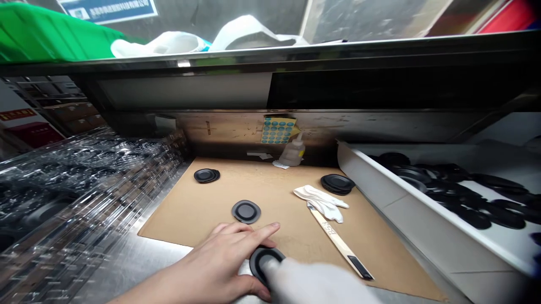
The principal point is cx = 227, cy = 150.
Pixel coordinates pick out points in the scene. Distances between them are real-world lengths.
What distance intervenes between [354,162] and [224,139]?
0.398 m

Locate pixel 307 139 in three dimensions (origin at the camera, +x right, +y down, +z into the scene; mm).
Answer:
(272, -50, 451)

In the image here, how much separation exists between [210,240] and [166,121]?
44.2 centimetres

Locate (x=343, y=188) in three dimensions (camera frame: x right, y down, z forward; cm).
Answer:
(29.5, 12.6, 33.7)

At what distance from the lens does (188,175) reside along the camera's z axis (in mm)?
426

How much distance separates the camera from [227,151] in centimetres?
55.0

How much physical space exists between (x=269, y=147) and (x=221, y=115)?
0.237 metres

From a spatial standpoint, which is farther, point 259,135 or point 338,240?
point 259,135

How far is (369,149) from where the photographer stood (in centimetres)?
44.0

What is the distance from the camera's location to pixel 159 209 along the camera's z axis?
0.323 meters

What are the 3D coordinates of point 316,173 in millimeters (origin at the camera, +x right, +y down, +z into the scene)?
(281, 95, 417)

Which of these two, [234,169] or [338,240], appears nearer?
[338,240]

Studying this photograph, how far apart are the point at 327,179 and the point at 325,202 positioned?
0.093 m

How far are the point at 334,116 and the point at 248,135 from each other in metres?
0.257

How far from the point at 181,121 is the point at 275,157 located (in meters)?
0.380

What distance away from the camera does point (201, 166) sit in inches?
18.37

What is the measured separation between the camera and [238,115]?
0.418 m

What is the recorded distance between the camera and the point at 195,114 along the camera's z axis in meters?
0.438

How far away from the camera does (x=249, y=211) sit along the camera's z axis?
30.4 centimetres

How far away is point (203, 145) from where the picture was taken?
546mm

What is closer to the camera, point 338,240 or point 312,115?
point 338,240
